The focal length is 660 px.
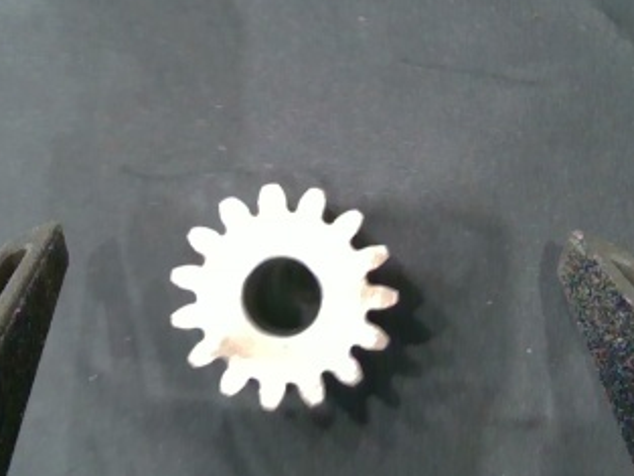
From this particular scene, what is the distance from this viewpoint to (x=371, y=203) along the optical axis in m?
0.147

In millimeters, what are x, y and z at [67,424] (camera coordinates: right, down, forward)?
(-58, 43, 146)

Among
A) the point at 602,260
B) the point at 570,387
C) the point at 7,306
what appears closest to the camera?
the point at 7,306

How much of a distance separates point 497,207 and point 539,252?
13 millimetres

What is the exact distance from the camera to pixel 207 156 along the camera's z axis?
148 millimetres

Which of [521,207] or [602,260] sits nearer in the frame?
[602,260]

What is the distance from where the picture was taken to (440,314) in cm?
14.6

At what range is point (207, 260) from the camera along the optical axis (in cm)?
12.4

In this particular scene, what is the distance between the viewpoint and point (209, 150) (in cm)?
14.8

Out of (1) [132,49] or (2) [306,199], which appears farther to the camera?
(1) [132,49]

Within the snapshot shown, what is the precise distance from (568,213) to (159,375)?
0.318 feet

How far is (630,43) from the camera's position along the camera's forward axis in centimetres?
14.8

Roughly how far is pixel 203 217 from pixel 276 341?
3.9cm

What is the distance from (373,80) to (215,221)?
47 millimetres

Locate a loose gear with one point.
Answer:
(284, 298)

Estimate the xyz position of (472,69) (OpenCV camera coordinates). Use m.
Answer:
(0.033, -0.036, 0.148)

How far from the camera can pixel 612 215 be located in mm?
147

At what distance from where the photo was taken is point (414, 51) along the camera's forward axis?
148 millimetres
